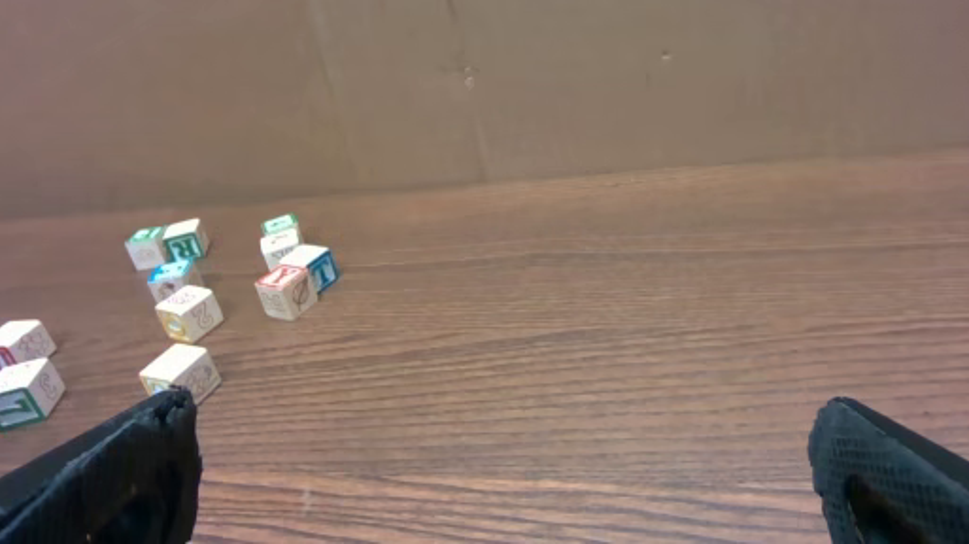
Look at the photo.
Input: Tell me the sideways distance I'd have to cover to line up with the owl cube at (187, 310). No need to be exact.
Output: For the owl cube at (187, 310): 25 cm left.
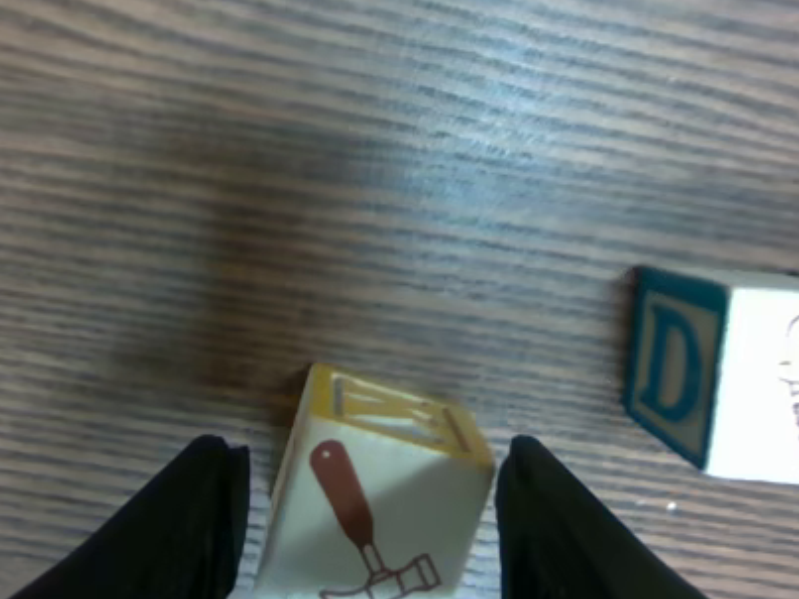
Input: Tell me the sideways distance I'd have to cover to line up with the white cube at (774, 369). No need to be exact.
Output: For the white cube at (774, 369): 6 cm right.
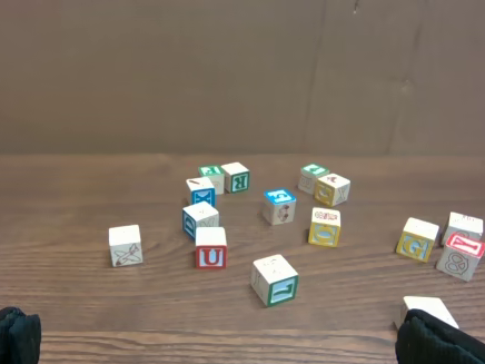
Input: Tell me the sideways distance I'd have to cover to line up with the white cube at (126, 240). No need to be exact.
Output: For the white cube at (126, 240): 8 cm left.
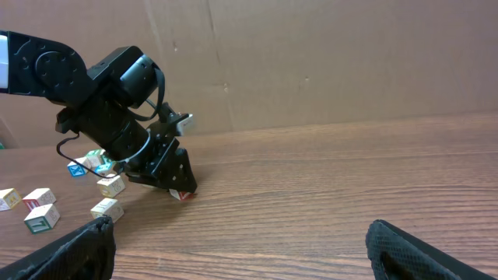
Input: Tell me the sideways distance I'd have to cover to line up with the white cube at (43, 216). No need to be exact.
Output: For the white cube at (43, 216): 32 cm left.
